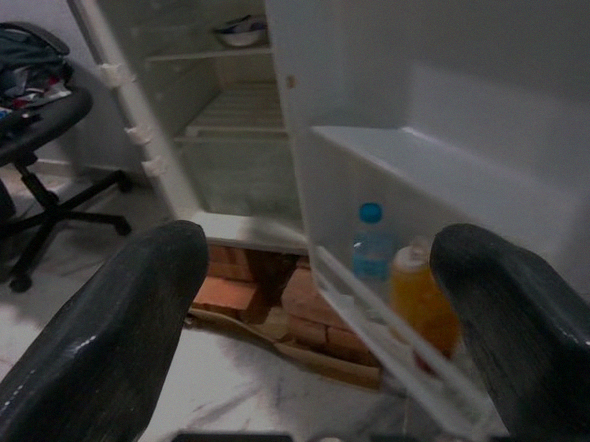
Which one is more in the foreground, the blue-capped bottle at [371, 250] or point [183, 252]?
Point [183, 252].
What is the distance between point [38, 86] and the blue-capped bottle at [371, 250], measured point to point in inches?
45.9 inches.
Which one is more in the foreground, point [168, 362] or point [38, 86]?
Point [168, 362].
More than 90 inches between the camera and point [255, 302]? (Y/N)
N.
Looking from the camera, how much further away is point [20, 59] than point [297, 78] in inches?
25.7 inches.
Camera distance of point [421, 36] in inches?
14.3 inches.
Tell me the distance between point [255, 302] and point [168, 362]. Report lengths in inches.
37.4 inches.
